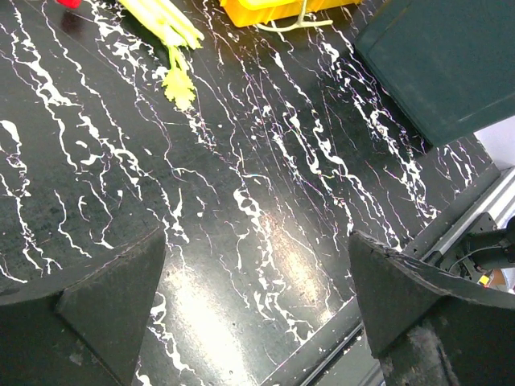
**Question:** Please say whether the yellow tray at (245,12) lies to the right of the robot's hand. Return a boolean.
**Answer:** false

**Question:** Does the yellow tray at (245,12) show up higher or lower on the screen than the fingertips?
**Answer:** higher

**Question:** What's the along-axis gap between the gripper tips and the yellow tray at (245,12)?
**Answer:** 16.3 in

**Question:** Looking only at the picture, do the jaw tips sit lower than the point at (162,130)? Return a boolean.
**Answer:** true

